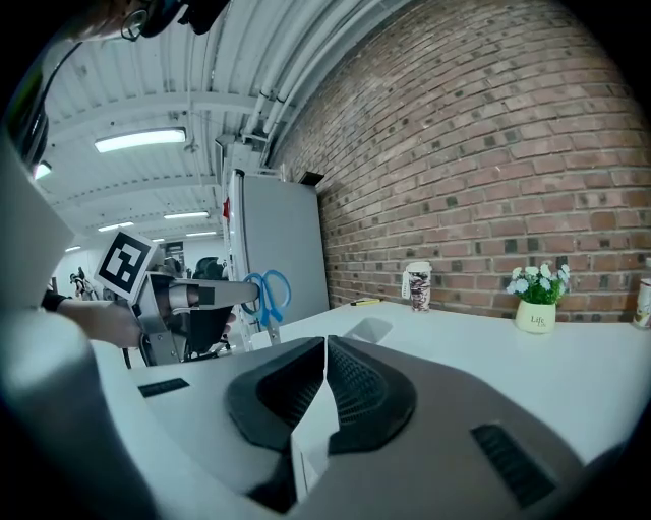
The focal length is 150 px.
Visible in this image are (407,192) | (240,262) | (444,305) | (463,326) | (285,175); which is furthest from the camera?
(285,175)

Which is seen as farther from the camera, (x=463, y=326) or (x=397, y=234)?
(x=397, y=234)

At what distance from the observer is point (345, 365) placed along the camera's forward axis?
81 mm

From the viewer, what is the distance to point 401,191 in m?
0.591

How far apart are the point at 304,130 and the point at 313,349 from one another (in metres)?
1.663

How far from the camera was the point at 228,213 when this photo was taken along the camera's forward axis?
0.853 meters

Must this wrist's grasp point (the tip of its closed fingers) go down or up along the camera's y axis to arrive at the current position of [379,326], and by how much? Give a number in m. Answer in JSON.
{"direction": "down", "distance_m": 0.105}

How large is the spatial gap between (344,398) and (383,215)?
723 millimetres

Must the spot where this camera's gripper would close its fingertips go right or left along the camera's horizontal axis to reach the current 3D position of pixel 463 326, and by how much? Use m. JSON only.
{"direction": "right", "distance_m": 0.414}

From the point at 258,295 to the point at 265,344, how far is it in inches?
13.08

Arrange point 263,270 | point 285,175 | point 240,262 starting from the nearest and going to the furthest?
point 240,262 < point 263,270 < point 285,175

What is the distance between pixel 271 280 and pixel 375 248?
580 millimetres

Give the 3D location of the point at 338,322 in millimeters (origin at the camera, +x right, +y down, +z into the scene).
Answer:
(43, 231, 550)

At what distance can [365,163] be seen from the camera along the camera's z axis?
0.714m

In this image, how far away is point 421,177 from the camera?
1.662 ft

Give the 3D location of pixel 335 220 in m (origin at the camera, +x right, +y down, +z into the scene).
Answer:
(0.055, -0.259, 0.978)

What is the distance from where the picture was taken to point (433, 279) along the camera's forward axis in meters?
0.528

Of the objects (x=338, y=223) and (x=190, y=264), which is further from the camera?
(x=190, y=264)

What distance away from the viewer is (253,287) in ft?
0.610

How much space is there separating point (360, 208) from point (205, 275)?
1.274 meters

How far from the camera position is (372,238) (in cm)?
75.5

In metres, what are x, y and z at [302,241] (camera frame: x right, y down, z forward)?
(-0.149, -0.121, 0.936)

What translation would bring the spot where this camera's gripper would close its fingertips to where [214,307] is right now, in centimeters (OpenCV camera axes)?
(-12.0, -0.1, 4.0)

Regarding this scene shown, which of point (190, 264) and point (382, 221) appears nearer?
point (382, 221)

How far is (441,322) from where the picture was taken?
407mm

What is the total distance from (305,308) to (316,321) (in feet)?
1.210

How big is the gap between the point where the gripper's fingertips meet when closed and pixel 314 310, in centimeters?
91.2
